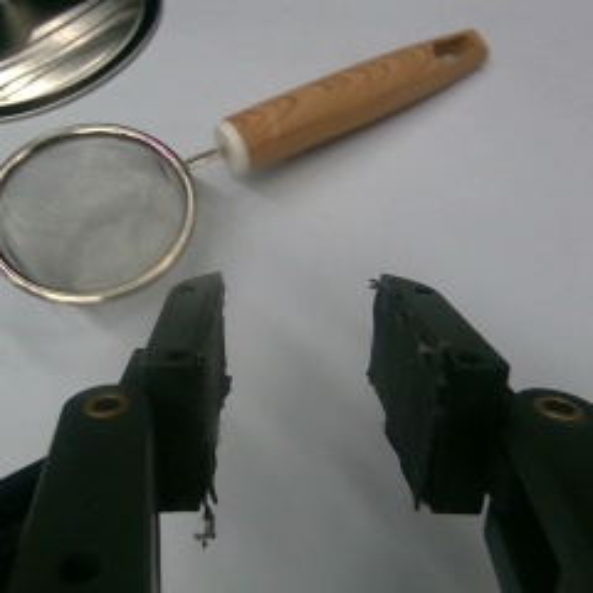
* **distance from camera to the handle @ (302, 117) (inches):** 8
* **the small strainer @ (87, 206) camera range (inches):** 8
